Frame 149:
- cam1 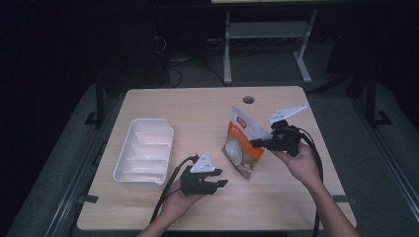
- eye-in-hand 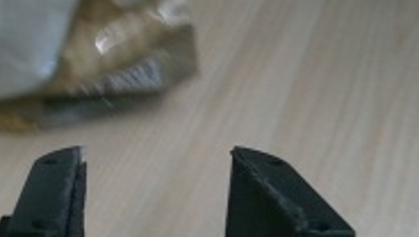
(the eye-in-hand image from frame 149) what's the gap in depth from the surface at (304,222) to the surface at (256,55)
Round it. 0.16 m, approximately.
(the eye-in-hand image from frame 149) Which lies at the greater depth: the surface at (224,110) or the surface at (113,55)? The surface at (224,110) is farther.
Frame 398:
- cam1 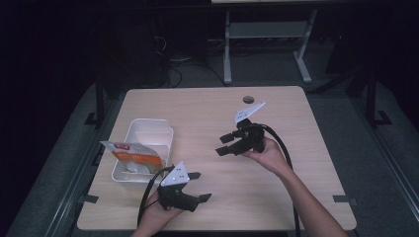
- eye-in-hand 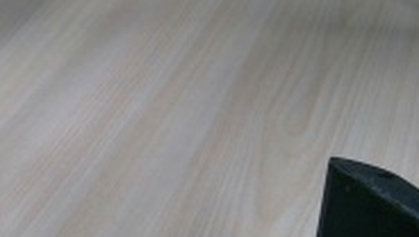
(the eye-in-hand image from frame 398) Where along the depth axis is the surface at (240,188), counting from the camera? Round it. 0.21 m, roughly.
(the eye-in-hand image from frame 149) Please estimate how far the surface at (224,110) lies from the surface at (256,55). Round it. Looks like 0.04 m.
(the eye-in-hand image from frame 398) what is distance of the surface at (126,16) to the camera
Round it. 0.27 m from the camera.
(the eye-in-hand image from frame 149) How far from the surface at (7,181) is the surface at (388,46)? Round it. About 0.19 m apart.
